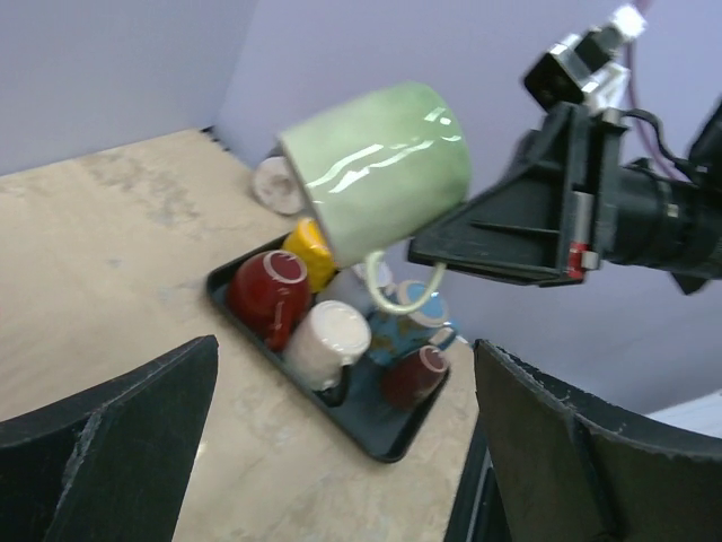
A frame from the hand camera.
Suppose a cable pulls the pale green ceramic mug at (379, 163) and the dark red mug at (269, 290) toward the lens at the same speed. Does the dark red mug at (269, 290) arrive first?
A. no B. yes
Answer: A. no
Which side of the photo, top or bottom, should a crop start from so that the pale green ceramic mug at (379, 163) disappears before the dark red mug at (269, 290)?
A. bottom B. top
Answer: B. top
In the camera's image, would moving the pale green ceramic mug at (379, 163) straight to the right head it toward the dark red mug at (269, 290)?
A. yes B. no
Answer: B. no
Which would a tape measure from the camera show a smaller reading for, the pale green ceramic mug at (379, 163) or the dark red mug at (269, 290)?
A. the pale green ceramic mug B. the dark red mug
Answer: A. the pale green ceramic mug
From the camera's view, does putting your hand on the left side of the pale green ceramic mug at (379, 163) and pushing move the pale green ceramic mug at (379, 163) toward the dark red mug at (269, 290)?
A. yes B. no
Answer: B. no
